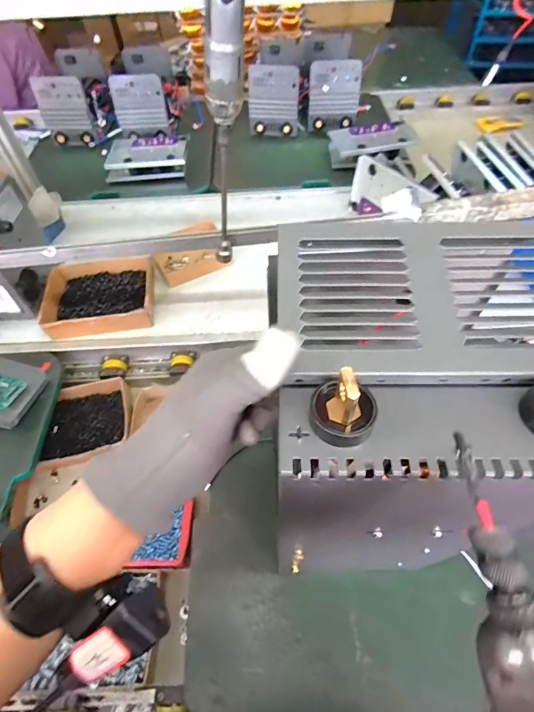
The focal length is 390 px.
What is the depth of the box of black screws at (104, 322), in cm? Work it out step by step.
Opposite edges: (40, 306), (154, 292)
Actual size: about 25.7 cm
Apparent size = sqrt((154 - 40)^2 + (306 - 292)^2) = 115 px
Distance from the camera = focal length * actual size / apparent size = 390 * 25.7 / 115 = 87.2 cm
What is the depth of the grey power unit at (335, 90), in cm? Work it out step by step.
Opposite edges: (335, 59), (335, 129)
Actual size: about 22.1 cm
Apparent size = 129 - 59 = 70 px
Distance from the camera = focal length * actual size / apparent size = 390 * 22.1 / 70 = 123.1 cm
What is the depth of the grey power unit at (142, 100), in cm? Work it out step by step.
Opposite edges: (113, 105), (166, 105)
Actual size: about 16.5 cm
Apparent size = 166 - 113 = 53 px
Distance from the camera = focal length * actual size / apparent size = 390 * 16.5 / 53 = 121.4 cm
